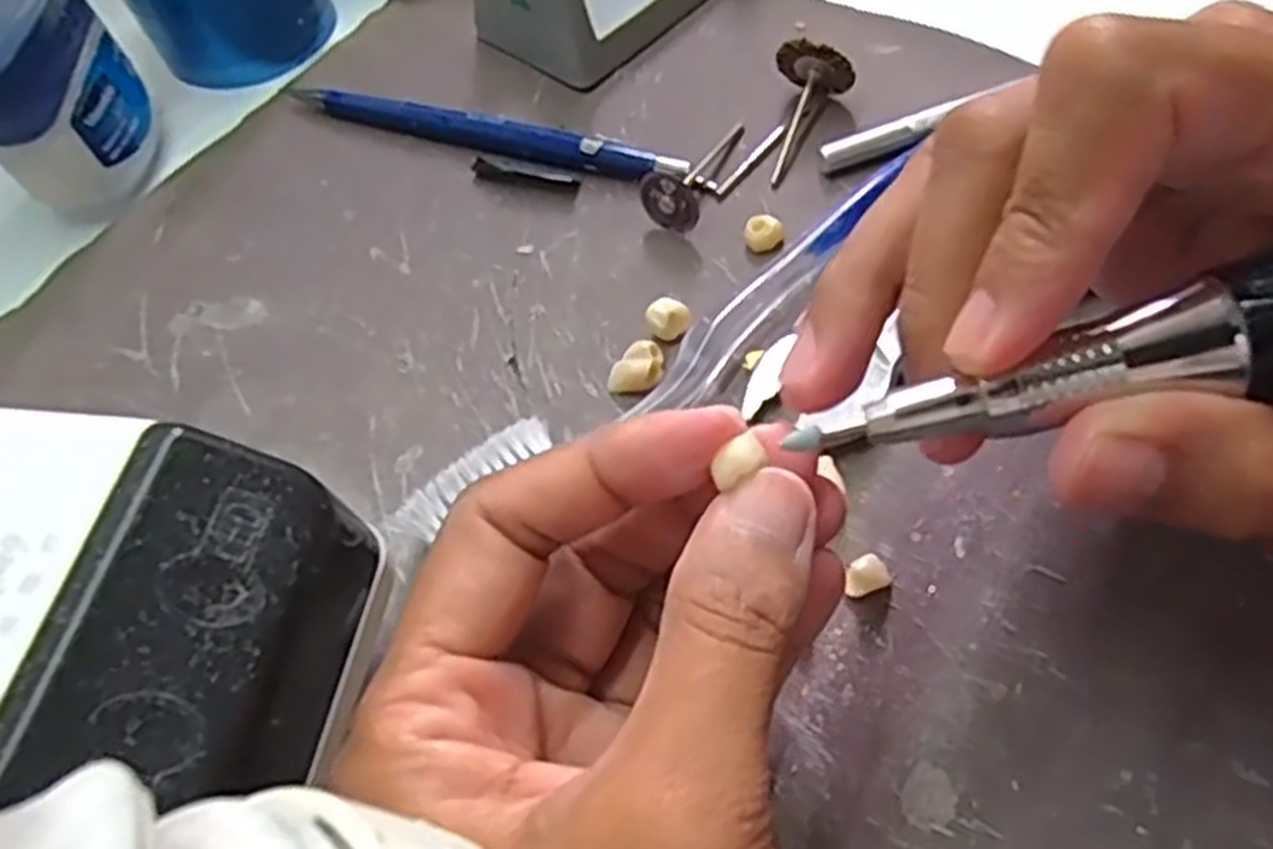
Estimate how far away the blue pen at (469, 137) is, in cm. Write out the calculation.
Edges: (297, 95), (685, 175)
True size across the line of sight ≈ 11.9 cm
Size in pixels = sqrt((685 - 297)^2 + (175 - 95)^2) = 396 px
Focal length ≈ 950 px
Distance from the camera = focal length * true size / size in pixels = 950 * 11.9 / 396 = 28.5 cm
